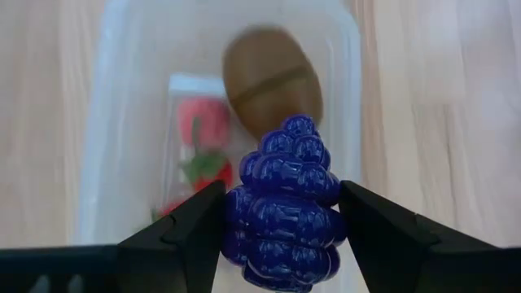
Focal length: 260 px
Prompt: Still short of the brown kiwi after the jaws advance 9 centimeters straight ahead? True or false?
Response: False

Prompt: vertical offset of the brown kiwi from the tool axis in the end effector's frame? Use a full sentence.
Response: The up/down move of the end effector in its own frame that lines it up with the brown kiwi is 4.0 centimeters up.

